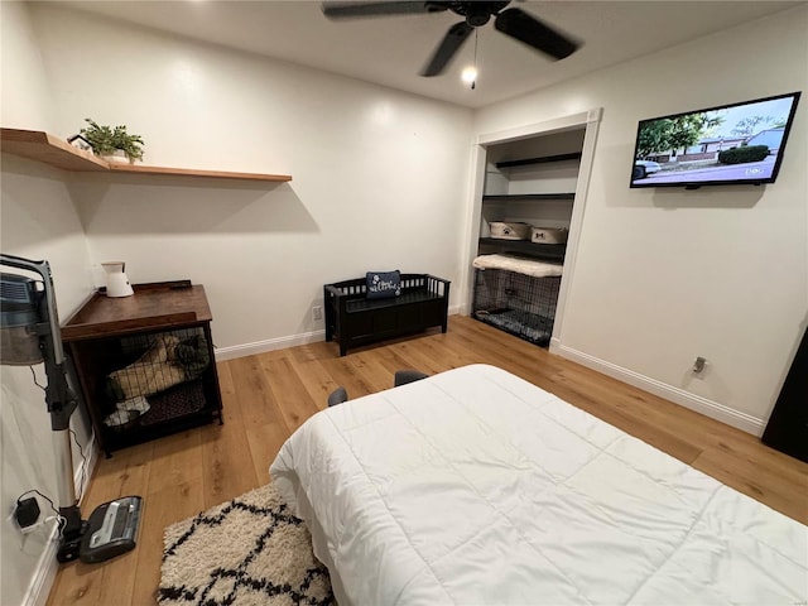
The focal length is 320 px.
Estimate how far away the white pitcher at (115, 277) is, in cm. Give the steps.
Opposite edges: (115, 261), (120, 297)
Actual size ≈ 25.7 cm
Size in pixels = √((120 - 115)² + (297 - 261)²) = 36 px
Depth = focal length · actual size / size in pixels = 320 · 25.7 / 36 = 228.4 cm
